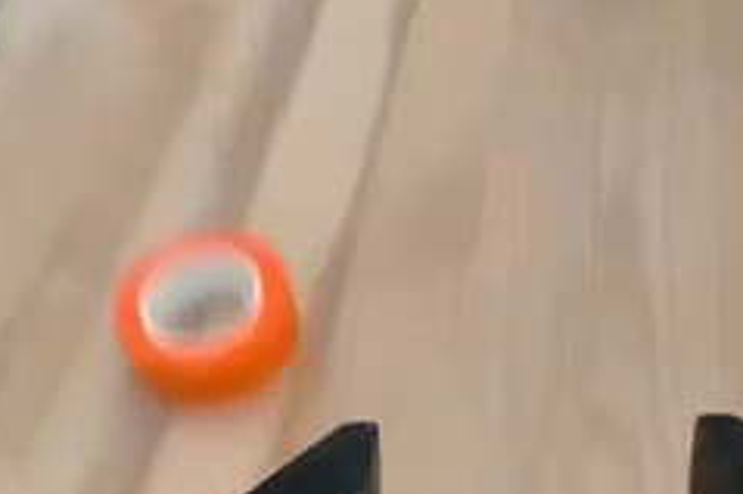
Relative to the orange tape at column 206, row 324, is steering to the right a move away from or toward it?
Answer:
away from
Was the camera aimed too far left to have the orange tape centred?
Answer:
no
